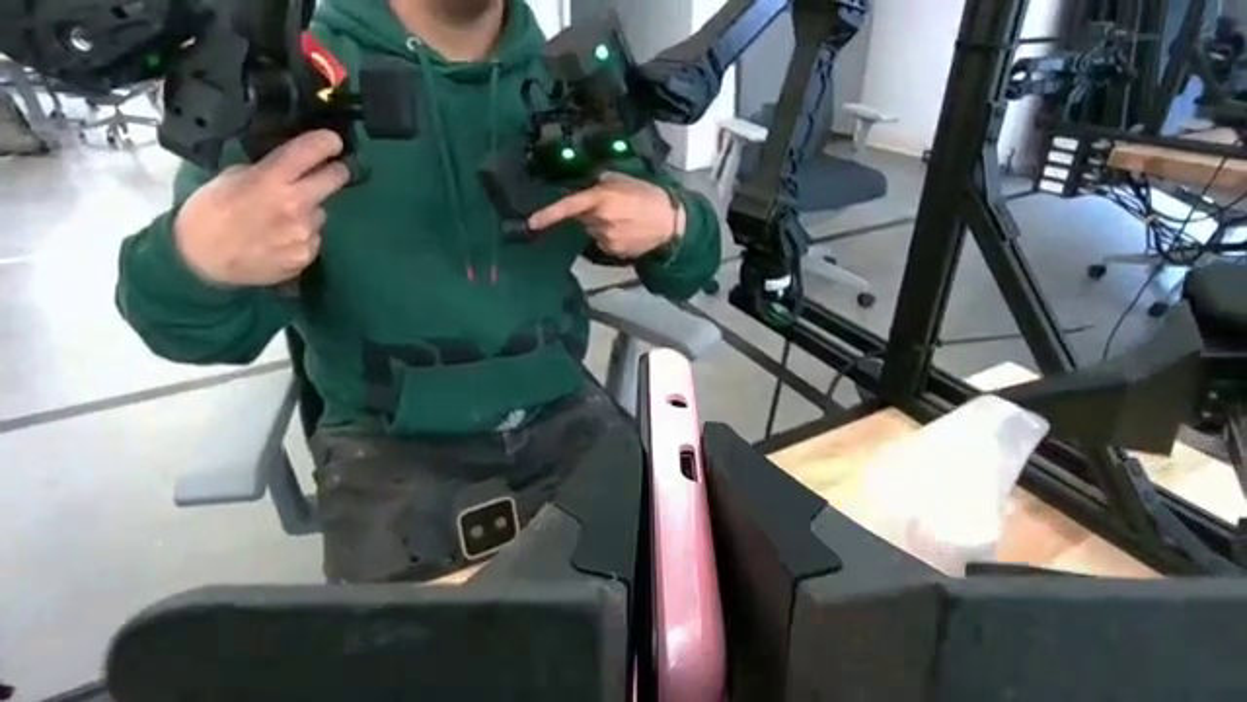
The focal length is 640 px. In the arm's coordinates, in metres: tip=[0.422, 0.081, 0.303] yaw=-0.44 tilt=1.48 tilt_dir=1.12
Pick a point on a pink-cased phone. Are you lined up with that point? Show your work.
Pink-cased phone: at (669, 509)
Spot straight below the gripper: (681, 457)
Error right in the image ≈ -0.005 m
Error up in the image ≈ -0.023 m
Image right, in the arm's axes = (cos(yaw), sin(yaw)) = (cos(-0.44), sin(-0.44)) = (0.905, -0.426)
Image up, in the arm's axes = (-sin(yaw), cos(yaw)) = (0.426, 0.905)
Move = error right · image right + error up · image up = -0.005 · (0.905, -0.426) + (-0.023) · (0.426, 0.905) = (-0.014, -0.019) m
Goal = tip + move = (0.422, 0.081) + (-0.014, -0.019) = (0.408, 0.062) m
Distance to move = √((-0.014)² + (-0.019)²) = 0.024 m
Lined up (within 0.02 m)? 0.024 ≥ 0.02, so no
